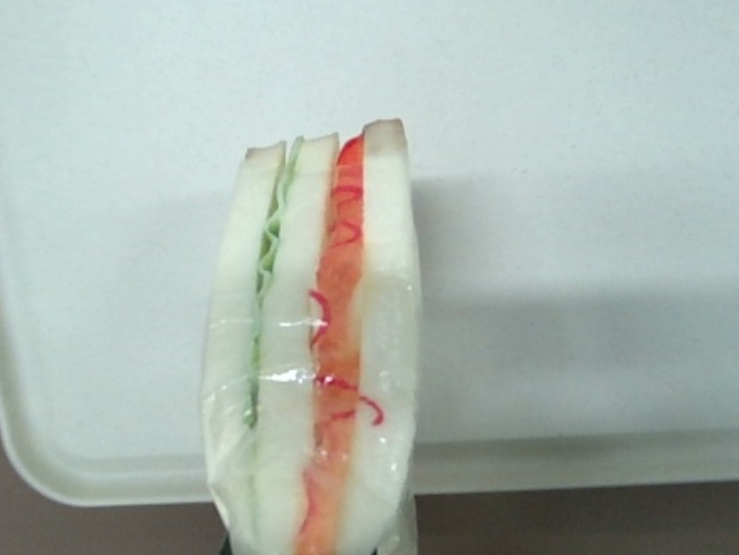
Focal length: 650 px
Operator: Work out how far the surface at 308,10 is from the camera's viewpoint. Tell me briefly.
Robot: Depth: 253 millimeters.
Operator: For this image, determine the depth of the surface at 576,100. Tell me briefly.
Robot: Roughly 253 millimeters.
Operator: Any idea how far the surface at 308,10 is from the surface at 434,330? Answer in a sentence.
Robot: I get 133 millimeters.
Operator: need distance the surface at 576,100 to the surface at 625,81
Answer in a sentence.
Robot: They're about 19 millimeters apart.
